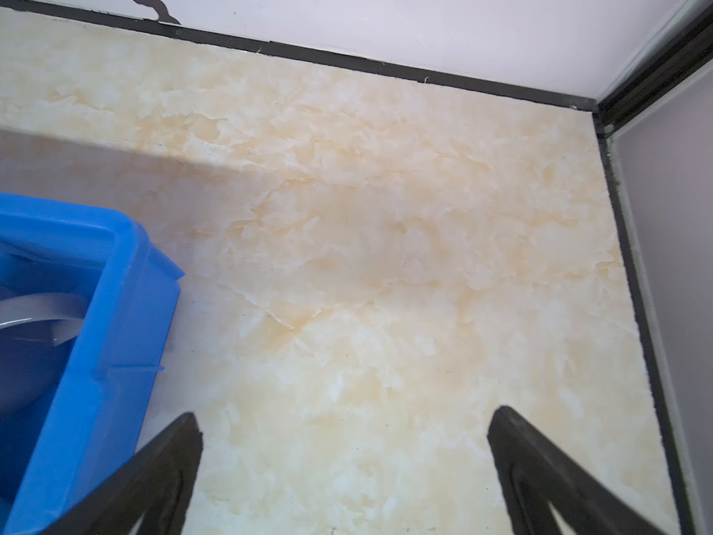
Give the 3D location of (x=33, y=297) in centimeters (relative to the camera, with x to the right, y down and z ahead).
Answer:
(-17.9, 1.6, 16.0)

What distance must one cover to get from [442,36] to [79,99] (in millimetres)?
386

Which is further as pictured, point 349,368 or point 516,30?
point 516,30

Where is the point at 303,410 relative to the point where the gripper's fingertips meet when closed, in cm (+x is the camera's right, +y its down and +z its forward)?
(-3.6, 5.5, 13.3)

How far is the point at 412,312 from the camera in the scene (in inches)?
10.34

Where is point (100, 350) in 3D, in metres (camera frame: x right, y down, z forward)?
(-0.119, 0.036, 0.137)

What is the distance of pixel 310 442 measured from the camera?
225mm

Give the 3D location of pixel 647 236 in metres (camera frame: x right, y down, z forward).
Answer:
(0.336, -0.034, 0.358)

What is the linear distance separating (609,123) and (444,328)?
14.14 inches

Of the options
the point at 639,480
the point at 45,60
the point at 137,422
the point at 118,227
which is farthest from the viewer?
the point at 45,60

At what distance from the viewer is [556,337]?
275 millimetres

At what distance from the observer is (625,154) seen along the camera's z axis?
0.392 meters

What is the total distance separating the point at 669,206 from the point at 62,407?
0.532m

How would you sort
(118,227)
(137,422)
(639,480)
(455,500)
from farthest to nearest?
(639,480) > (455,500) > (137,422) > (118,227)

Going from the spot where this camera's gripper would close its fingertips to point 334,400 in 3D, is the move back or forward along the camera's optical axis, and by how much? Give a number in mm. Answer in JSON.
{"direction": "forward", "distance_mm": 139}

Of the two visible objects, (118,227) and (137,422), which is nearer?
(118,227)

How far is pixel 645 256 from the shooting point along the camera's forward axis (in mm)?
358

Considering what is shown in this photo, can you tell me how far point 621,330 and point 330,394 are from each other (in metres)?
0.269

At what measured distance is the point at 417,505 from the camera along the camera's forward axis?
22.5 cm

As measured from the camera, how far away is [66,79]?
0.276m

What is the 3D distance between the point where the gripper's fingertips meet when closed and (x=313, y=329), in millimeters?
154

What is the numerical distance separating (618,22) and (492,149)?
0.611 feet

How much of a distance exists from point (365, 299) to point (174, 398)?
0.160 m

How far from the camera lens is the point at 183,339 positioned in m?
0.230

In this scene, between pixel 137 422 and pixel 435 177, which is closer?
pixel 137 422

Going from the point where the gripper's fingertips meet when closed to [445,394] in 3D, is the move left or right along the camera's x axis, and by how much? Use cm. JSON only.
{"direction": "right", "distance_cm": 7.6}

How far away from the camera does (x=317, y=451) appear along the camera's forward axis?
0.735ft
